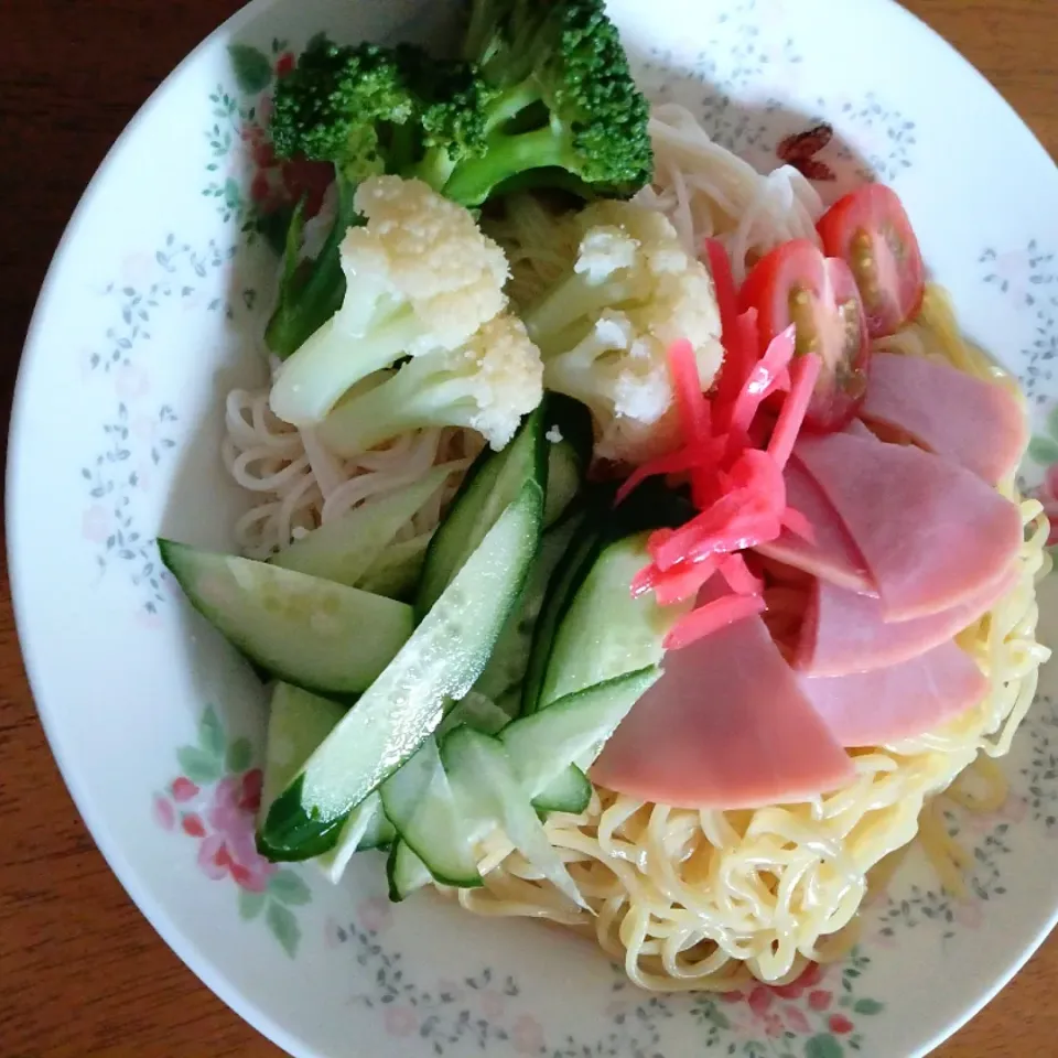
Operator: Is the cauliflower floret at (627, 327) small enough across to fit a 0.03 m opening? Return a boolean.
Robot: False
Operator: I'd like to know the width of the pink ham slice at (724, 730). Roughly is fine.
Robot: About 0.04 m
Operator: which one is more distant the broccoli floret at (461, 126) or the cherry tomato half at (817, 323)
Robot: The cherry tomato half
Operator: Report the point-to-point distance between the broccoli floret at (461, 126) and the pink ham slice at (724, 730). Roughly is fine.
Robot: About 0.11 m
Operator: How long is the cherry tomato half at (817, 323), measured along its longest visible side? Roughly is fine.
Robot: About 0.03 m
